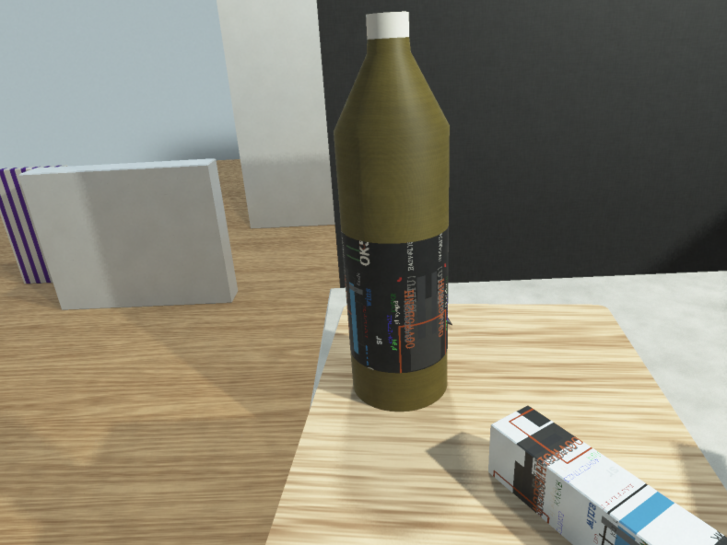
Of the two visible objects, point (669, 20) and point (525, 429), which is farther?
point (669, 20)

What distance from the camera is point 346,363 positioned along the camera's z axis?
1.728ft

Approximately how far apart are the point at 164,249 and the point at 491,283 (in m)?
1.634

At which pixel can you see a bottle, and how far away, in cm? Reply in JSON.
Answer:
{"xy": [394, 224], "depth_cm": 38.5}

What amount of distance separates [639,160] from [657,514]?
727 mm

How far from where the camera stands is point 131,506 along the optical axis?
118.6cm

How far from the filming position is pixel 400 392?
44.5cm

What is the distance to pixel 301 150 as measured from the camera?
2780 mm

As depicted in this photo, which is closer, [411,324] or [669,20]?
[411,324]

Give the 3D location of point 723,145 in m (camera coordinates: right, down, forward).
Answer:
(0.592, -0.208, 0.861)

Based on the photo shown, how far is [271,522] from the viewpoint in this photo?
112.5 centimetres

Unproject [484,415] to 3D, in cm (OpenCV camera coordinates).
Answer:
(10.2, 12.1, 44.2)

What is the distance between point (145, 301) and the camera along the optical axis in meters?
2.111

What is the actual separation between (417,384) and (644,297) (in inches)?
13.48

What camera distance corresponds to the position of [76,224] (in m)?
1.984

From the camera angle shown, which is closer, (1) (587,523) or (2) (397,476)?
(1) (587,523)

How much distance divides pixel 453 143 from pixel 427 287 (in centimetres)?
51.6

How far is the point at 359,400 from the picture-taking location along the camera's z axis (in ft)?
1.542
